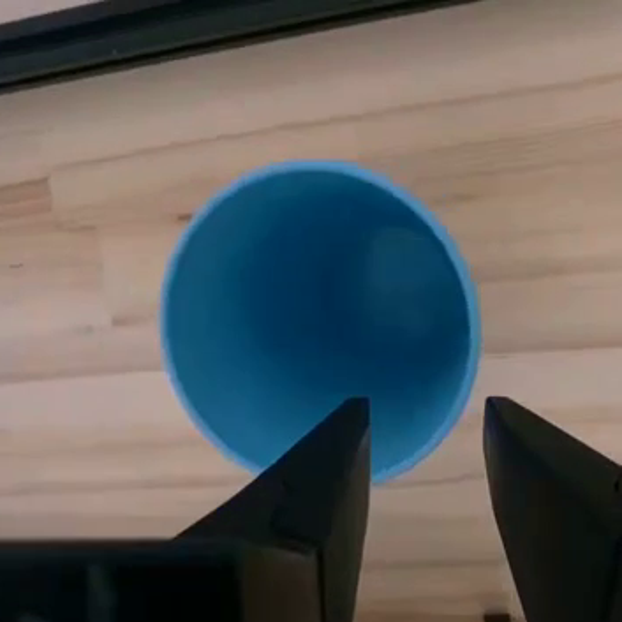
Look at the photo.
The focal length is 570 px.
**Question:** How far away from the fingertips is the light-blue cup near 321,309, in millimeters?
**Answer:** About 123 mm

